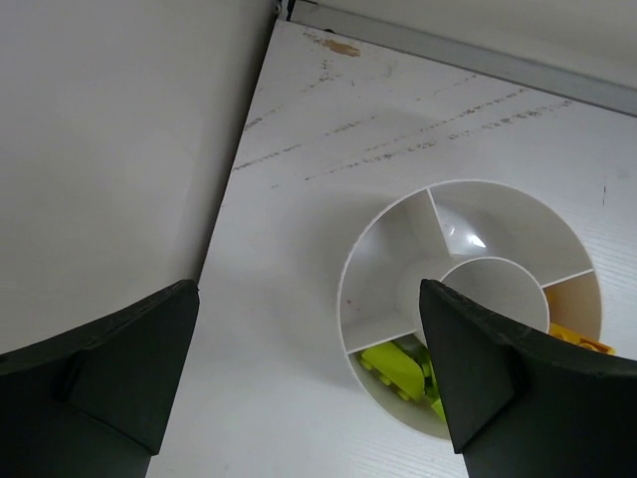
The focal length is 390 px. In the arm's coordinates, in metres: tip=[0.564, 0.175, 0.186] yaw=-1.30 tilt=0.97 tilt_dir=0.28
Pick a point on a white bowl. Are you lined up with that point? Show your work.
White bowl: at (468, 224)
Going straight down, the gripper lands at: (315, 280)
Offset right in the image ≈ 0.114 m
Offset up in the image ≈ 0.041 m
Image right, in the arm's axes = (cos(yaw), sin(yaw)) = (cos(-1.30), sin(-1.30)) = (0.267, -0.964)
Image up, in the arm's axes = (-sin(yaw), cos(yaw)) = (0.964, 0.267)
Move = offset right × image right + offset up × image up = 0.114 × (0.267, -0.964) + 0.041 × (0.964, 0.267) = (0.070, -0.099) m
New position = tip + move = (0.564, 0.175) + (0.070, -0.099) = (0.634, 0.076) m
Distance to move = √(0.070² + (-0.099)²) = 0.121 m
Lined up (within 0.02 m)? 0.121 ≥ 0.02, so no
